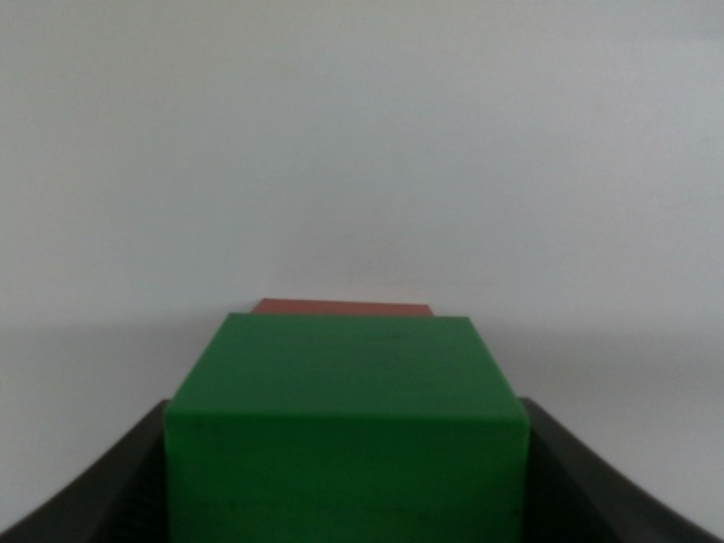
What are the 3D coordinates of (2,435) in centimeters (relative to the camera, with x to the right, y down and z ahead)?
(-10.3, 4.7, 18.9)

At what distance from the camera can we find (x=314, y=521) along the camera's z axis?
97mm

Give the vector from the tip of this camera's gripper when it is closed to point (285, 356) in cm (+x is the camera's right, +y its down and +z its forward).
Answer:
(-1.2, -1.7, 0.4)

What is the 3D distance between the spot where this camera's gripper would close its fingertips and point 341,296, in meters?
0.080

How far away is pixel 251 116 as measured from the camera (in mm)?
188

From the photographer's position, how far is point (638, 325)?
0.203 m

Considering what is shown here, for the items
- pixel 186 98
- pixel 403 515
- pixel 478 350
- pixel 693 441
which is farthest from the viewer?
pixel 693 441

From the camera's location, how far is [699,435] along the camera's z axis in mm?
207

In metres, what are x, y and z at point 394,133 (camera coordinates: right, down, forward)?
(0.009, -0.039, 0.192)

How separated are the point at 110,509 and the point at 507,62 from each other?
0.523 ft

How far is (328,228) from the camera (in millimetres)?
192

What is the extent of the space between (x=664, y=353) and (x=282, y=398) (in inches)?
5.62

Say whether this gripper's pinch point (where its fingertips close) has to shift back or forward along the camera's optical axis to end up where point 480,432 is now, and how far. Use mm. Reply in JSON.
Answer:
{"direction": "back", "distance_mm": 20}

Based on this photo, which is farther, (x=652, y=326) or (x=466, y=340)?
(x=652, y=326)

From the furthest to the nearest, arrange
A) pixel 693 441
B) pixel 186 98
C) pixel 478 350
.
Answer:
pixel 693 441 > pixel 186 98 > pixel 478 350

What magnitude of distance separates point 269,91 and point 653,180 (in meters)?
0.111

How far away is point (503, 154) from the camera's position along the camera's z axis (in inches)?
7.70

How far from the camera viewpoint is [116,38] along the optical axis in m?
0.182

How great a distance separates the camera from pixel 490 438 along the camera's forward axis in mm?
100

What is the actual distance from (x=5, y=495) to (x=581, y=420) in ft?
0.553

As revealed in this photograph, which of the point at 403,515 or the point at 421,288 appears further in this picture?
the point at 421,288

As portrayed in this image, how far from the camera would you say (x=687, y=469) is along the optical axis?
0.208 m

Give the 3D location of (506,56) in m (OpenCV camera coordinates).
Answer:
(0.040, -0.060, 0.194)

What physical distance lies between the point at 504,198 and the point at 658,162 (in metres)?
0.044

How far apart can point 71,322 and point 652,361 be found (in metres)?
0.166

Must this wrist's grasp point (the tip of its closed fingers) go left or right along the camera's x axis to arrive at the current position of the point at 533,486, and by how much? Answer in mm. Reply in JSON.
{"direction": "right", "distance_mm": 26}

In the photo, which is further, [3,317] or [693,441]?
[693,441]
